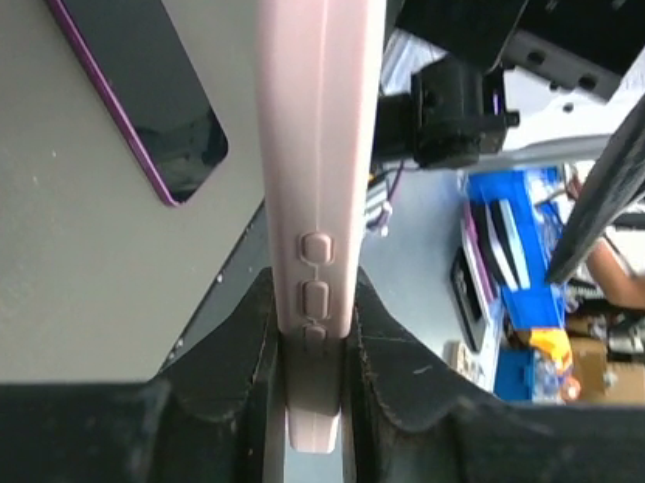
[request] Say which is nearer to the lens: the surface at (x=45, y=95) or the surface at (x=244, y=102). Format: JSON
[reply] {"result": "surface at (x=45, y=95)"}
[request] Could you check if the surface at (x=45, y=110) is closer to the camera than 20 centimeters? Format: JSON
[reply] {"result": false}
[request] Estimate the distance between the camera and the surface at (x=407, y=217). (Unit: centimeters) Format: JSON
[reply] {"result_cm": 69.1}
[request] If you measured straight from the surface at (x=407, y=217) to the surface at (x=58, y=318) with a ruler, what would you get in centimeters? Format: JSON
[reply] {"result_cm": 46.5}
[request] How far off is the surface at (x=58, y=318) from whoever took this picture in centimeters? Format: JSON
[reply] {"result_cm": 28.7}
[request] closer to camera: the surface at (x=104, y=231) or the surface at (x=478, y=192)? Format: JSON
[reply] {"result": "surface at (x=104, y=231)"}
